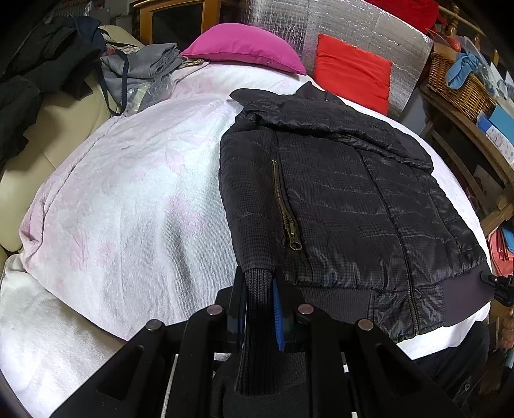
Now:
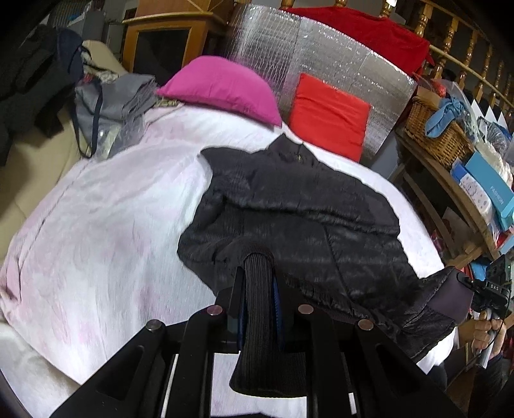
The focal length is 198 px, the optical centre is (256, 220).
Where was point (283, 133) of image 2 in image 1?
[309, 81]
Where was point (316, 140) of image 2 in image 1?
[342, 93]
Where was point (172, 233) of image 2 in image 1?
[205, 150]
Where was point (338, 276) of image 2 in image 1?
[377, 192]
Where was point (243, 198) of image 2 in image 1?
[275, 118]
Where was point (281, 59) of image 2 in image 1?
[298, 23]
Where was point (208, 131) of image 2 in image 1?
[236, 83]
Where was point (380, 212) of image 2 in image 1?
[412, 148]
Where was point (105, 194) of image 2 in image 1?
[138, 134]
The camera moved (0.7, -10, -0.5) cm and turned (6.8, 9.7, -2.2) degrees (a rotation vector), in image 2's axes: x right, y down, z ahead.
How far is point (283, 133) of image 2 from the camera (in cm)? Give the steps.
Match in image 1: (309, 81)
Lens distortion: too large to triangulate
Estimated depth ≈ 57.6 cm
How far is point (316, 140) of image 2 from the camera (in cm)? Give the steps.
Match in image 1: (342, 93)
Lens distortion: too large to triangulate
Estimated depth ≈ 76.8 cm
